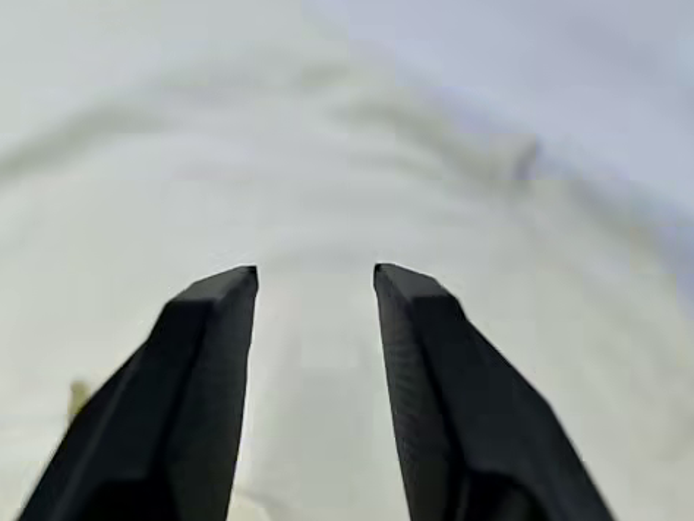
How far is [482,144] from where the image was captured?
30.1 cm

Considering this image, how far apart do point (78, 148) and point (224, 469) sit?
206 mm

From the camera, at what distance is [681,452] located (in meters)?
0.206

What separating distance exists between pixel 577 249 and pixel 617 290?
0.104 feet

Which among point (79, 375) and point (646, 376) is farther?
point (646, 376)

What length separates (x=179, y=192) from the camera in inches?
8.64

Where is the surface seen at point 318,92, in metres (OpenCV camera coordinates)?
(-0.018, -0.108, 0.289)

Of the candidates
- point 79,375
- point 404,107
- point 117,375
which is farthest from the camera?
point 404,107

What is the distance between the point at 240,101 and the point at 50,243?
13.2cm

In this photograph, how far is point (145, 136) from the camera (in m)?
0.234

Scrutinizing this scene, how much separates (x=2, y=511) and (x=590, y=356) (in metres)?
0.250

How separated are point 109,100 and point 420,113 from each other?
18.8 cm

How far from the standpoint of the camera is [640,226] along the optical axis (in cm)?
29.3

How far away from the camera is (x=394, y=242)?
23.7 centimetres

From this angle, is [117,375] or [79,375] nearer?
[117,375]

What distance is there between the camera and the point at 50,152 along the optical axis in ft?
0.702

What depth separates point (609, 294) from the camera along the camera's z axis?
0.251m

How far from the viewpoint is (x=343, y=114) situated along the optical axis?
28.4 cm

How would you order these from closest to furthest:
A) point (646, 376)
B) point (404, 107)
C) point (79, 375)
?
point (79, 375) < point (646, 376) < point (404, 107)

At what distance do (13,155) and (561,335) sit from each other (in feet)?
0.918

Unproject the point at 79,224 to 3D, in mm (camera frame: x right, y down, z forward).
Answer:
(-118, -16, 198)

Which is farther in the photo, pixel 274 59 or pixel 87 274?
pixel 274 59

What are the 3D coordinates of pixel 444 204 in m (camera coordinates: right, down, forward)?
(0.058, -0.033, 0.262)
